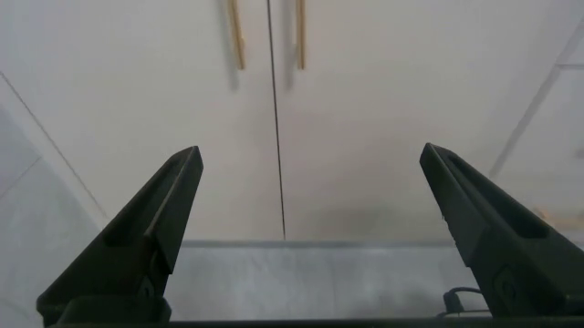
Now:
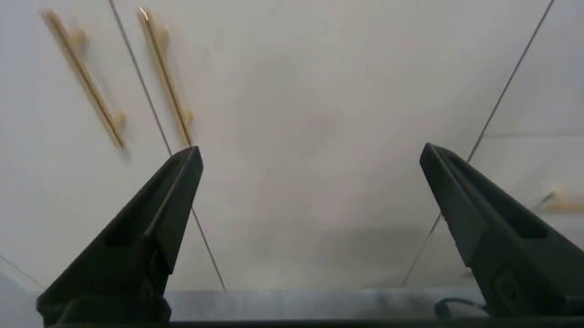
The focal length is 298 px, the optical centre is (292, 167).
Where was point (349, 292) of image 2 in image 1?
[395, 250]
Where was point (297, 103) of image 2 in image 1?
[404, 32]
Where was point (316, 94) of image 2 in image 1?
[421, 23]
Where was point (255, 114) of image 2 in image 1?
[365, 42]
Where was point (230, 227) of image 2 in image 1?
[311, 165]
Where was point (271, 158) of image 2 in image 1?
[367, 89]
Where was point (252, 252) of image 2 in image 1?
[322, 195]
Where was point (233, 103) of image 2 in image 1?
[350, 31]
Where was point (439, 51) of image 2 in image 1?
out of view
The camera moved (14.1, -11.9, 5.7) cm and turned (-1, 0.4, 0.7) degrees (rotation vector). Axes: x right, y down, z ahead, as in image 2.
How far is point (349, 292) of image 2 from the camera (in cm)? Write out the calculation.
Match in image 1: (395, 250)
Lens distortion: small
Without the rotation = (395, 250) rotated by (1, -0.4, -0.7) degrees = (393, 243)
Parallax in y = 243 - 292 = -49 px
Pixels from centre = 243 - 167 = 76 px
Depth = (focal length * move down - pixels from centre * move ahead) / parallax = (298 * (-11.9) - 76 * 5.7) / (-49) = (-3546.2 - 433.2) / (-49) = -3979.4 / (-49) = 81.2 cm
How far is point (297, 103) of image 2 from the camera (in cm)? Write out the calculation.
Match in image 1: (404, 32)
Lens distortion: small
Without the rotation = (404, 32) rotated by (1, -0.4, -0.7) degrees = (401, 25)
Parallax in x = 401 - 297 = 104 px
Pixels from centre = 401 - 292 = 109 px
Depth = (focal length * move right - pixels from centre * move ahead) / parallax = (298 * 14.1 - 109 * 5.7) / 104 = (4201.8 - 621.3) / 104 = 3580.5 / 104 = 34.4 cm
